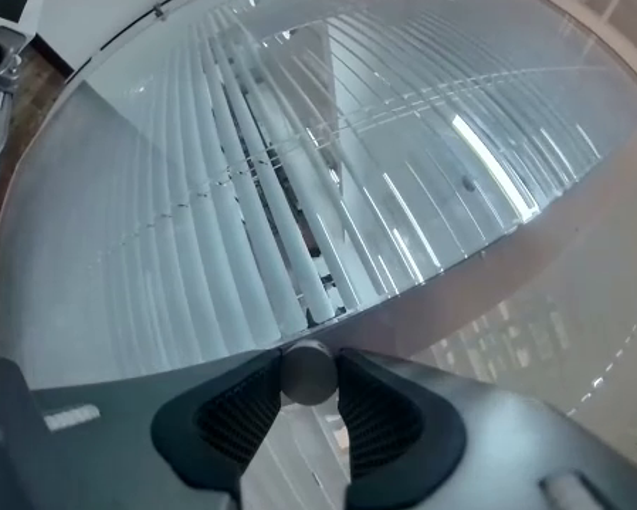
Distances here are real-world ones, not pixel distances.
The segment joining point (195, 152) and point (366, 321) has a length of 20.7 cm.
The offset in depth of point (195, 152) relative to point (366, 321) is 6.3 cm.
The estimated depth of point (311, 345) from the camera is 11.0 cm.
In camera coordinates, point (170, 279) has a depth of 16.7 cm.
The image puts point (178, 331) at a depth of 15.5 cm.
